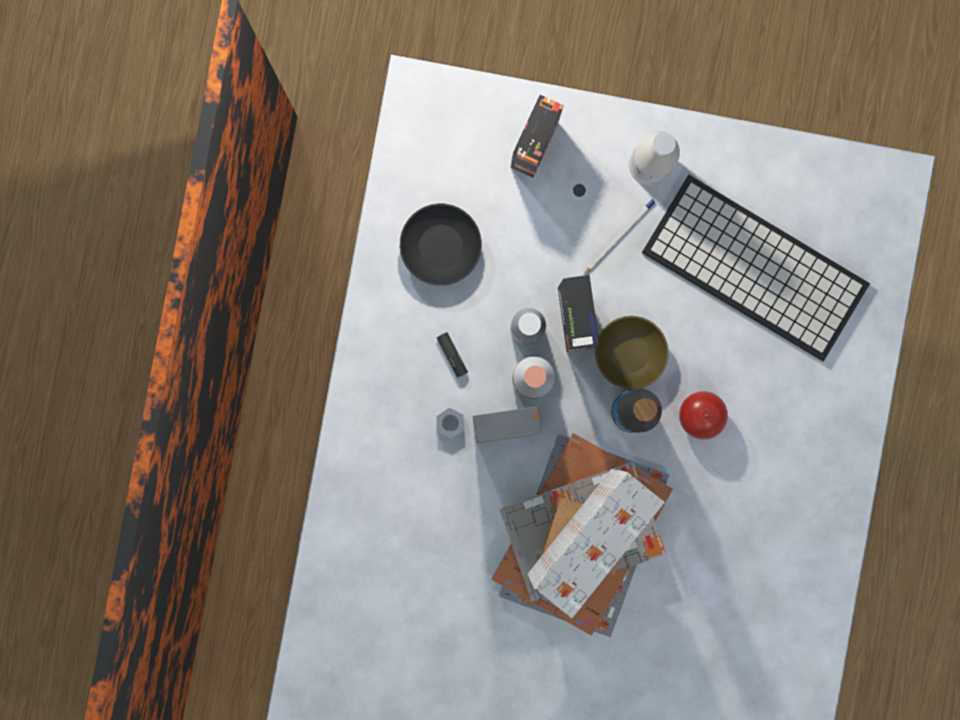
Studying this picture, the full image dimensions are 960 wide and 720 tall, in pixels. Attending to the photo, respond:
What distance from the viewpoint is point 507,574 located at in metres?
3.090

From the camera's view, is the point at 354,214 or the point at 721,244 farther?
the point at 354,214

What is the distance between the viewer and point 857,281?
10.247 ft

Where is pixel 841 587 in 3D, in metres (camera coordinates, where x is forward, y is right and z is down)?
(3.122, 0.512, 0.322)

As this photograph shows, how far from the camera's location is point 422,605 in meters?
3.116

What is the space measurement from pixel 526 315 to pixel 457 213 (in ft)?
0.667

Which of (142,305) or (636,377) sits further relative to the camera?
(142,305)

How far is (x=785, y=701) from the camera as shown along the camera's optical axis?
311.5 centimetres

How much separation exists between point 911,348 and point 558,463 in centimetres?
120.2

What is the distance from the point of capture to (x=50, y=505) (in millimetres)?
4046

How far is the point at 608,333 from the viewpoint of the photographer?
10.219 feet

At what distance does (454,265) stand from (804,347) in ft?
1.671

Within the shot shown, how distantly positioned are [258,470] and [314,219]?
47.4 centimetres

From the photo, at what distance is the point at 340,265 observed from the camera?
160.05 inches

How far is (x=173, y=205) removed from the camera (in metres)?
4.067

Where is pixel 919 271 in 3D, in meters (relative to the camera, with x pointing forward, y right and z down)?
(4.073, 0.813, -0.164)
